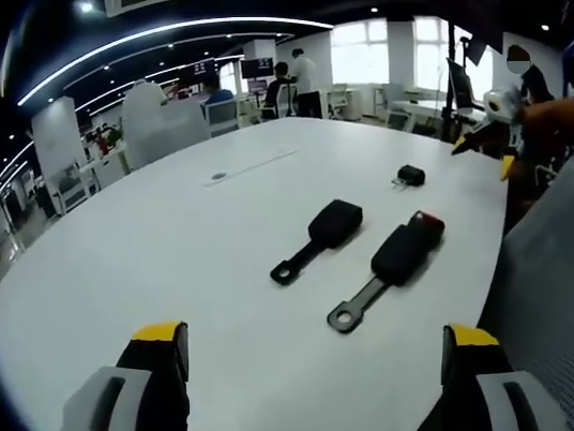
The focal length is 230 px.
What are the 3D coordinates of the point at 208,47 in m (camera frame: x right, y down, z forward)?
(-2.252, -4.419, 4.587)

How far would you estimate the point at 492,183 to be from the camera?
1.207 ft

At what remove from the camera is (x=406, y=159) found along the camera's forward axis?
51.4 cm

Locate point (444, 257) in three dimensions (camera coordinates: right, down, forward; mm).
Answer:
(203, 56, 239)

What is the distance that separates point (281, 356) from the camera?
182 millimetres

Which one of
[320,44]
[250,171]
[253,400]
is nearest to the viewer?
[253,400]

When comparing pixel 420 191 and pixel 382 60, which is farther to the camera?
pixel 382 60

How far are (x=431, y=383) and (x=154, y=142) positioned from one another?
4.214ft

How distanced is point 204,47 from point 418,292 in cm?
667.8

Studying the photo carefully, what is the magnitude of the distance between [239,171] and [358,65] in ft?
15.86

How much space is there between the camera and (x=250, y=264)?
0.29 m

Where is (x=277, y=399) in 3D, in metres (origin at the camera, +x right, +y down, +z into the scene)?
(-0.013, 0.155, 0.146)

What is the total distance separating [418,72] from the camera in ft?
10.20

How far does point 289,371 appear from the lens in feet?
0.55

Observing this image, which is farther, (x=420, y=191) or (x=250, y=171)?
(x=250, y=171)

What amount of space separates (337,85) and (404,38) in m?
1.80

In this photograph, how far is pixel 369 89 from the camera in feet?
12.69

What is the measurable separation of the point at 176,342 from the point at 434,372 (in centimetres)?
20.2

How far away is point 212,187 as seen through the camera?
0.52 metres

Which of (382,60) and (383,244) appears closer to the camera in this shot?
(383,244)

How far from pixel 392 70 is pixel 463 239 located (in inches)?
181.13

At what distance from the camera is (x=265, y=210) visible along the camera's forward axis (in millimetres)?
395

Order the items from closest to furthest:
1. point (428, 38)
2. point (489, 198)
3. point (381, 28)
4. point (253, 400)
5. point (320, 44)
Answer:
1. point (253, 400)
2. point (489, 198)
3. point (428, 38)
4. point (381, 28)
5. point (320, 44)
